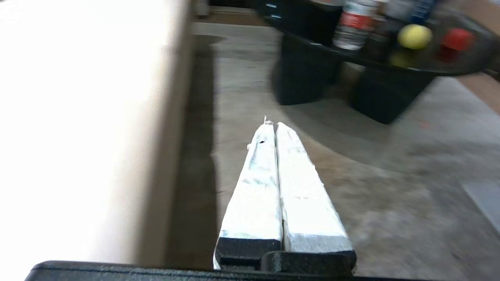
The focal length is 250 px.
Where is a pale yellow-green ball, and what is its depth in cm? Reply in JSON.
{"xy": [415, 34], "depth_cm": 72.0}
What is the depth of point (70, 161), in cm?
35.0
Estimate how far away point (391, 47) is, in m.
0.755
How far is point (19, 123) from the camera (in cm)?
38.9
